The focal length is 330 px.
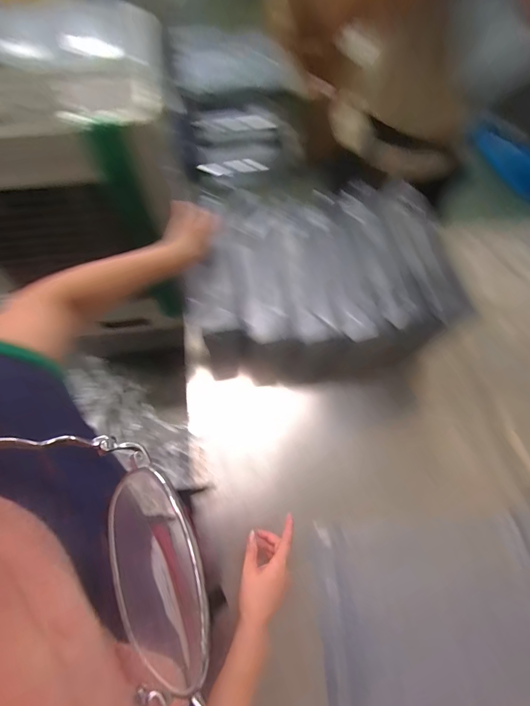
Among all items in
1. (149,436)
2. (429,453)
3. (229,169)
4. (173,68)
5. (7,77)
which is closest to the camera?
(7,77)

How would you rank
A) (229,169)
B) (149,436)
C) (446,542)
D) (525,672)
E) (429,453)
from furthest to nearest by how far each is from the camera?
(229,169) > (149,436) > (429,453) > (446,542) > (525,672)

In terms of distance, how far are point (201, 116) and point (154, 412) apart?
1.331 meters

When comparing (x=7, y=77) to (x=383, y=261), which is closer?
(x=7, y=77)

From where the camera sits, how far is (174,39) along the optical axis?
2.886ft

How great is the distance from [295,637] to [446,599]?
0.380 meters

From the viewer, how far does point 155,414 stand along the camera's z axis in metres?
1.456

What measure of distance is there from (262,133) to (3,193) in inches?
55.76

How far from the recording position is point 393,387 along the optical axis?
3.137 feet

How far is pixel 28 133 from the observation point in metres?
0.557

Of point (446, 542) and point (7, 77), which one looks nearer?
point (7, 77)

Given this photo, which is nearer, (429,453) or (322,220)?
(322,220)

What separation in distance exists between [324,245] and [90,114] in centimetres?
51.0

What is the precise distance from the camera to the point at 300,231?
0.680 metres

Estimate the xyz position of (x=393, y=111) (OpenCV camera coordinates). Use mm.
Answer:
(301, -569, 778)

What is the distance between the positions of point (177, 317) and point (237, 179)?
3.489 feet

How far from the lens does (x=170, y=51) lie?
94.3cm

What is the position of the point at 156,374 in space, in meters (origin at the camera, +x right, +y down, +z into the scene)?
(-0.468, 0.093, 1.425)

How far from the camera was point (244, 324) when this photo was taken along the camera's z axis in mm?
618

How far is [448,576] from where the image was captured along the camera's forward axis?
0.754 m

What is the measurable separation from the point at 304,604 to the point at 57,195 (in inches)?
36.58

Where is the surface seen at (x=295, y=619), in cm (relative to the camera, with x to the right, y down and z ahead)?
(5.3, 47.4, 58.6)

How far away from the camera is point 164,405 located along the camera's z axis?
1.468 meters
